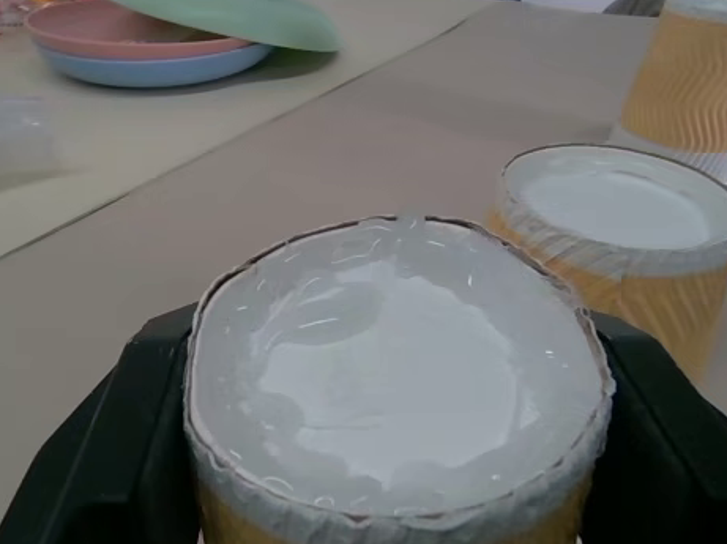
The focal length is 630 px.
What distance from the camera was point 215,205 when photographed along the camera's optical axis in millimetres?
295

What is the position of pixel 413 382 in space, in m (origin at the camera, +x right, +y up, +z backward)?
(0.006, -0.013, -0.073)

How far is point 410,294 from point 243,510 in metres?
0.04

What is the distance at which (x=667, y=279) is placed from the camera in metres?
0.13

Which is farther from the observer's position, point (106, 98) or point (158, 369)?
point (106, 98)

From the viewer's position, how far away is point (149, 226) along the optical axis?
0.908 ft

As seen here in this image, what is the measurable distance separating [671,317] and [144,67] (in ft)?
1.20

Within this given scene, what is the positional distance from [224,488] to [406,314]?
31 mm

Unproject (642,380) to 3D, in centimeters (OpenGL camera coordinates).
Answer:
(3.1, -1.2, -7.2)

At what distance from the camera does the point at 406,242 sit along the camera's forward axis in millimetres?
88

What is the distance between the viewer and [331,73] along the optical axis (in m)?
0.47

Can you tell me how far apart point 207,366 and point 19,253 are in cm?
22.3

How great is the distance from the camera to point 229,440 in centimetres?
6.4

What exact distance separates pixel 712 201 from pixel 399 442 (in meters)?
0.11

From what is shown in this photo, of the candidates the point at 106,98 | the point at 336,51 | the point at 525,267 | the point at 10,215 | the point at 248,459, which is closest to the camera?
the point at 248,459

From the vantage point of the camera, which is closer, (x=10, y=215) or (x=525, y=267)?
(x=525, y=267)

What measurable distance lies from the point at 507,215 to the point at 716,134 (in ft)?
0.73

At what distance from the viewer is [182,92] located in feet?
1.38

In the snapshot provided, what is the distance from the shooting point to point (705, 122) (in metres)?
0.31

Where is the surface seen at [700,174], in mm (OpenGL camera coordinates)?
(79, 23, -153)

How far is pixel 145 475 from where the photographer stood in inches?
2.31

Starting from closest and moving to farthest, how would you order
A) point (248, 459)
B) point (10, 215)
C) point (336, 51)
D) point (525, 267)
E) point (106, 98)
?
point (248, 459)
point (525, 267)
point (10, 215)
point (106, 98)
point (336, 51)
